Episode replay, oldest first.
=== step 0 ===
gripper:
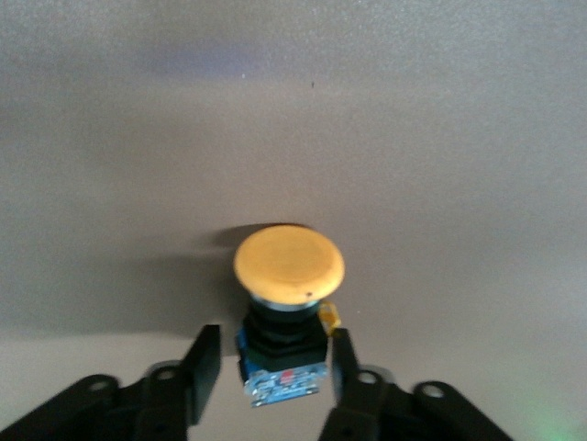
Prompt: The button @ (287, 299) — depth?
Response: 4.7 inches

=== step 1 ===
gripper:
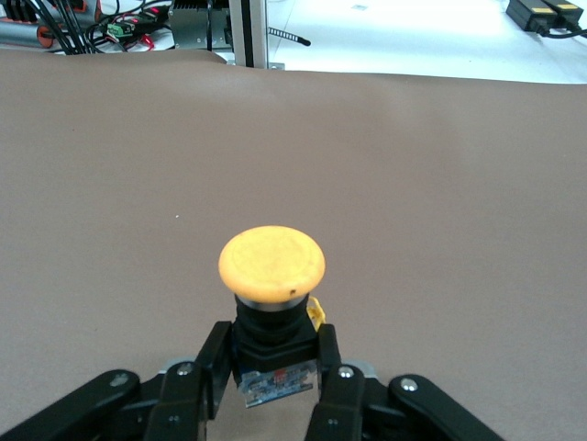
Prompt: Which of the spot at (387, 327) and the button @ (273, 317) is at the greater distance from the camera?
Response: the spot at (387, 327)

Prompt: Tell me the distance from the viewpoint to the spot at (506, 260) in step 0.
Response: 6.8 inches

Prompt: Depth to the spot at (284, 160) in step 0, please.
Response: 5.0 inches

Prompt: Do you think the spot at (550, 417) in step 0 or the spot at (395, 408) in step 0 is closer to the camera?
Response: the spot at (395, 408) in step 0

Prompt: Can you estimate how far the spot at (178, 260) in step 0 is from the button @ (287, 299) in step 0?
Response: 2.0 inches

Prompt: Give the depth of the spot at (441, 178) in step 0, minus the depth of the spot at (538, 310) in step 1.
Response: -4.0 inches

